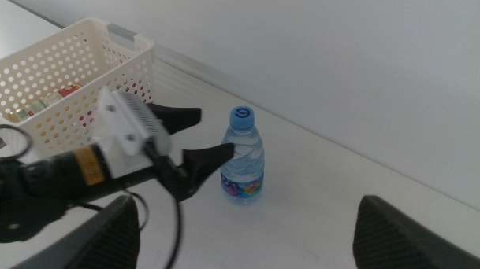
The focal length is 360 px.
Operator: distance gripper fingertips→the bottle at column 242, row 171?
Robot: 14.7 inches
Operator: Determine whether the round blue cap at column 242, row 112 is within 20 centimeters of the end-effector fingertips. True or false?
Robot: False
